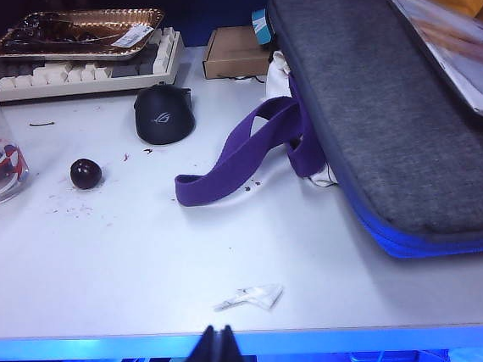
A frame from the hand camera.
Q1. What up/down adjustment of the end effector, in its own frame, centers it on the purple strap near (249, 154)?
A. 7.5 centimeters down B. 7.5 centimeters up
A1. A

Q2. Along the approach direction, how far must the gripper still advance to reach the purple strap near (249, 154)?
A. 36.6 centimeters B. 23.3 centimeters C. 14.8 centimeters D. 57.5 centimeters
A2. B

